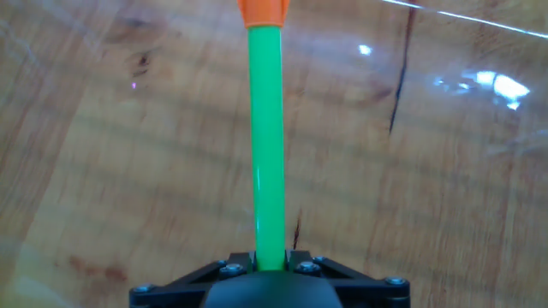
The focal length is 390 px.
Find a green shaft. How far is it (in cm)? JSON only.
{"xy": [265, 37], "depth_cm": 14.0}
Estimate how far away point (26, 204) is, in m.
0.329
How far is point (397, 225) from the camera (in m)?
0.315
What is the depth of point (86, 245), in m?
0.320
